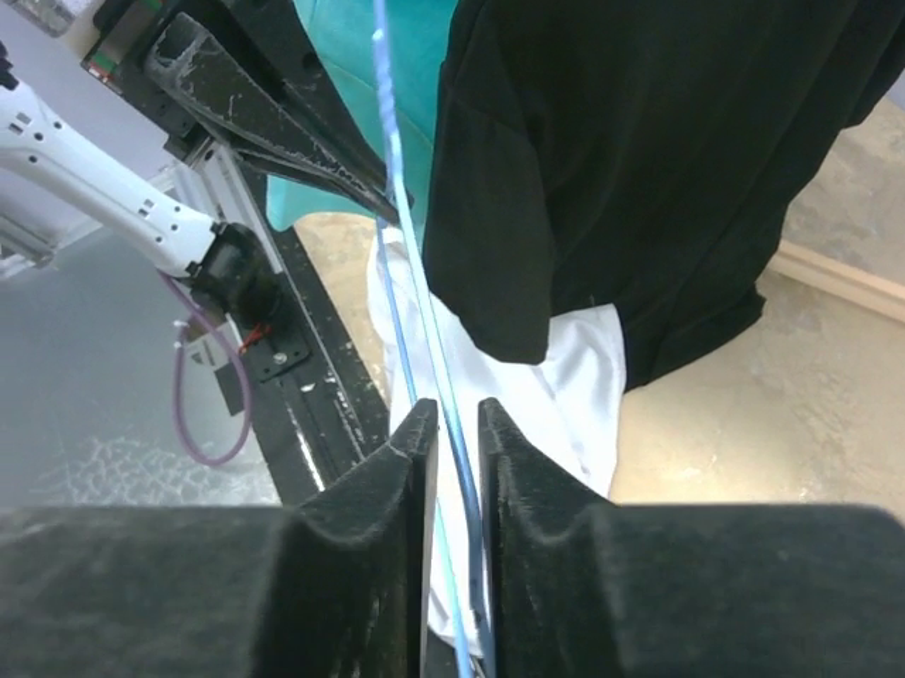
Input: If I wanted my jaws lined up with the black t-shirt @ (627, 149), how far would I slide sideways? Measure in centimetres. Answer in JSON. Count right as positive.
Output: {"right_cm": 11.8}
Input: fingertips to the black t-shirt @ (627, 149), forward component along the tool axis only? Measure in centimetres. Answer in JSON.
Output: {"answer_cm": 27.1}
